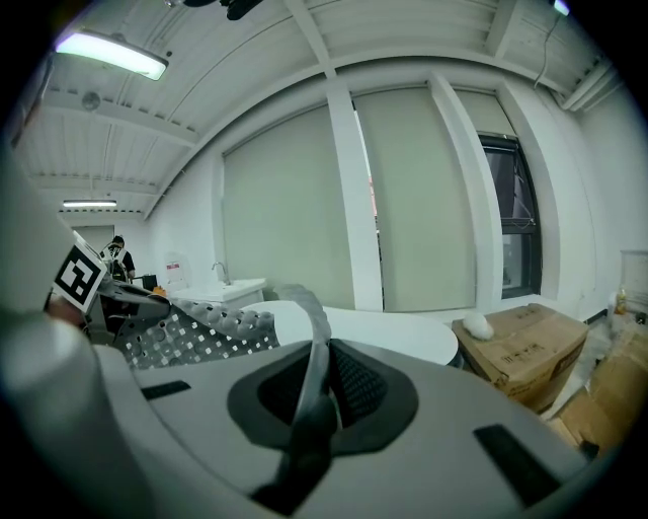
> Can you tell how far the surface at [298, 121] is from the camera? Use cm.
127 cm
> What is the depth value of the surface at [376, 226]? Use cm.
105 cm
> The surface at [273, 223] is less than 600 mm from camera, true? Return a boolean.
false
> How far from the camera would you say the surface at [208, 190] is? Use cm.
155 cm
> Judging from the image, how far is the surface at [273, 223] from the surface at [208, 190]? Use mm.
1117 mm
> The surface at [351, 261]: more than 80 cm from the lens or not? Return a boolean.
true
